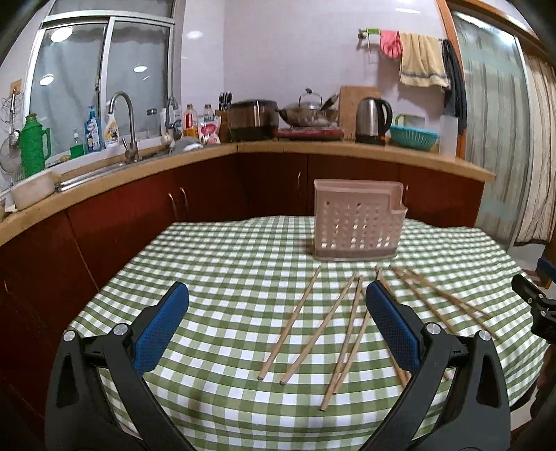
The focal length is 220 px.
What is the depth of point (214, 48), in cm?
124.7
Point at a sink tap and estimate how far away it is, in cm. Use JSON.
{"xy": [132, 152], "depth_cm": 86.4}
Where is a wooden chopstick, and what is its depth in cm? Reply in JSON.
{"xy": [286, 329], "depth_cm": 26.3}
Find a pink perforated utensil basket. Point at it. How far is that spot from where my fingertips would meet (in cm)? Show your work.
Where the fingertips would meet: pixel (277, 280), depth ≈ 13.1 cm
Pink perforated utensil basket: pixel (360, 217), depth ≈ 36.8 cm
Forward = object depth − fingertip depth = 36.8 − 13.1 = 23.7 cm
Right of the fingertips ≈ 14.8 cm
Down from the fingertips ≈ -4.8 cm
Total distance = √(forward² + right² + down²) = √(23.7² + 14.8² + (-4.8)²) = 28.4 cm
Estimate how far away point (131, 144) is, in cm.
87.1
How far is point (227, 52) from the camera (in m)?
1.325
